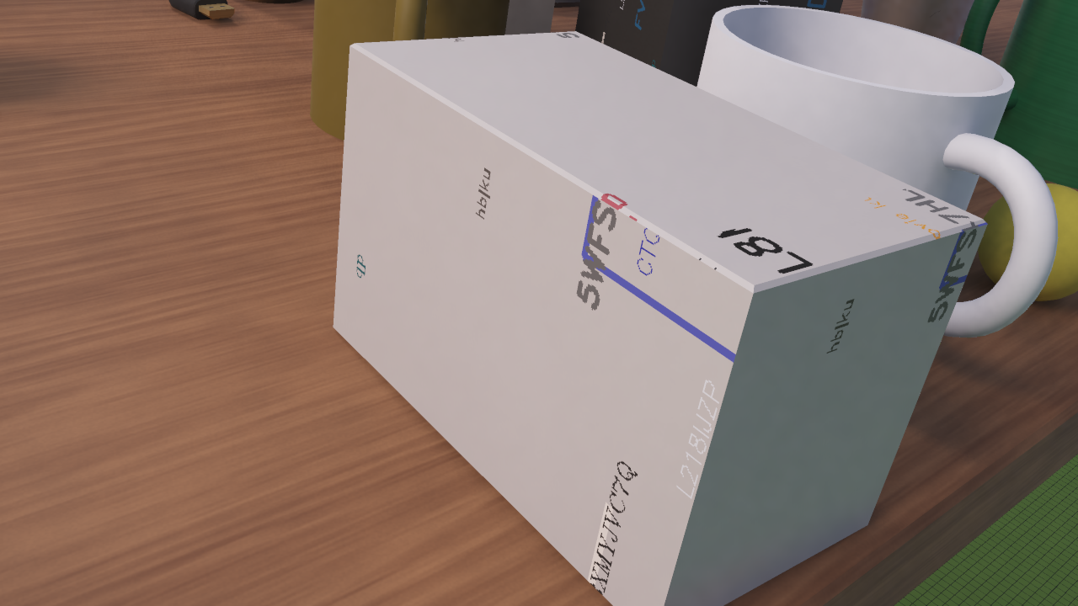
**Tell me how far into the scene the box located at (637, 304) sits, measured from the camera.**
approx. 17.4 centimetres

**Taking depth into account, what's the distance between the spot at pixel (566, 506) and the box located at (637, 304)?**
approx. 5.0 centimetres

**How far back from the lens is the spot at pixel (89, 545)?**
approx. 19.2 centimetres

**nearer the camera? the spot at pixel (916, 78) or the spot at pixel (961, 116)**
the spot at pixel (961, 116)

**Depth check: is the spot at pixel (777, 21) in front of the spot at pixel (967, 27) from the camera's point of view? Return a boolean.**
true

**So how far is the spot at pixel (916, 78) from the spot at pixel (777, 21)?**
approx. 4.9 centimetres

**Guess how far the spot at pixel (717, 82) is from the lens.**
approx. 29.2 centimetres

